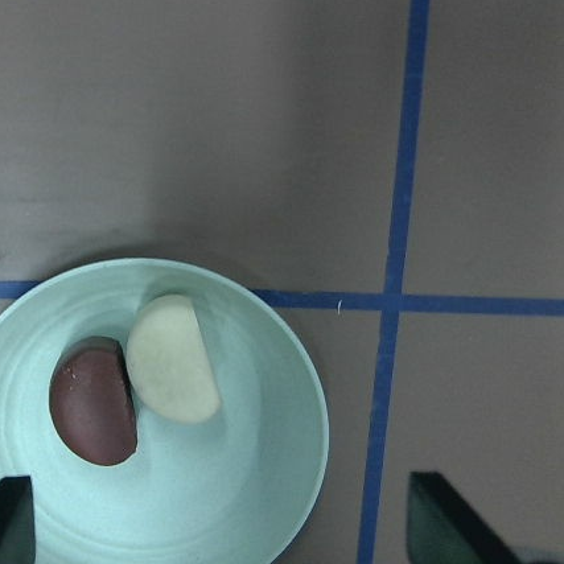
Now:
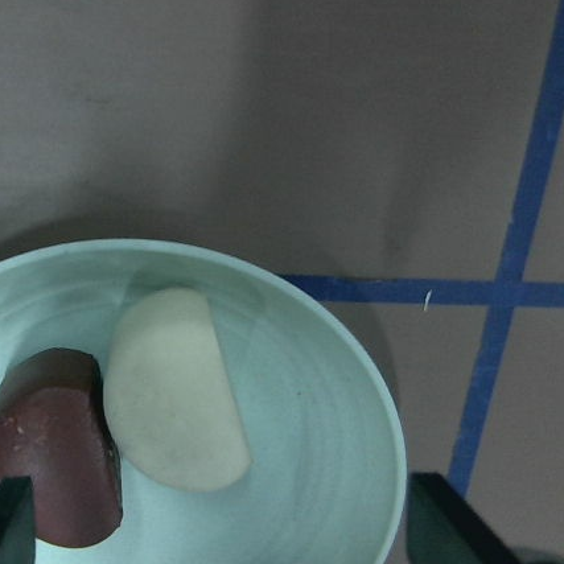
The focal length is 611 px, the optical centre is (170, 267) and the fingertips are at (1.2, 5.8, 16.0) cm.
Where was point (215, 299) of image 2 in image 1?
[198, 303]
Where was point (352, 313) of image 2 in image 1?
[289, 314]
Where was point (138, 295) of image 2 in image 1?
[148, 300]
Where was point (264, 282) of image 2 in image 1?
[229, 287]
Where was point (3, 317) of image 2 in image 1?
[61, 316]
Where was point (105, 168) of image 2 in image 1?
[128, 220]
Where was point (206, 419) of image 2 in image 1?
[191, 369]
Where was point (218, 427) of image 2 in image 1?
[198, 375]
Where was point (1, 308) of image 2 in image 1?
[61, 309]
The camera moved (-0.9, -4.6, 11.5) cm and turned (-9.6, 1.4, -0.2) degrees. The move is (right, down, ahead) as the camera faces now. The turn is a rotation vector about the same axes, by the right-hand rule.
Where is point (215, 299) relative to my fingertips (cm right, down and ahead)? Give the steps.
In image 1: (198, 303)
Lens distortion: small
Without the rotation = (198, 303) rotated by (9.6, -1.4, 0.2) degrees = (183, 200)
Disparity in y = 200 - 299 = -99 px
Pixels from centre = 200 - 267 = -67 px
Depth = (focal length × move down - pixels from centre × move ahead) / disparity = (611 × (-4.6) - (-67) × 11.5) / (-99) = (-2810.6 - (-770.5)) / (-99) = -2040.1 / (-99) = 20.6 cm
Right of the camera = (x - centre x) × depth / focal length = (215 - 170) × 20.6 / 611 = 1.5 cm
Down from the camera = (y - centre y) × depth / focal length = (299 - 267) × 20.6 / 611 = 1.1 cm
From the fingertips = (right, down, depth) - fingertips = (1.5, 1.1, 20.6) - (1.2, 5.8, 16.0) = (0.3, -4.7, 4.6) cm
Between the fingers? no
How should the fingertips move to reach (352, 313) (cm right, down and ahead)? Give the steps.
In image 1: (289, 314)
Lens distortion: small
Without the rotation = (289, 314) rotated by (9.6, -1.4, 0.2) degrees = (274, 212)
Disparity in y = 212 - 313 = -101 px
Pixels from centre = 212 - 267 = -55 px
Depth = (focal length × move down - pixels from centre × move ahead) / disparity = (611 × (-4.6) - (-55) × 11.5) / (-101) = (-2810.6 - (-632.5)) / (-101) = -2178.1 / (-101) = 21.6 cm
Right of the camera = (x - centre x) × depth / focal length = (352 - 170) × 21.6 / 611 = 6.4 cm
Down from the camera = (y - centre y) × depth / focal length = (313 - 267) × 21.6 / 611 = 1.6 cm
From the fingertips = (right, down, depth) - fingertips = (6.4, 1.6, 21.6) - (1.2, 5.8, 16.0) = (5.2, -4.2, 5.6) cm
Between the fingers? no
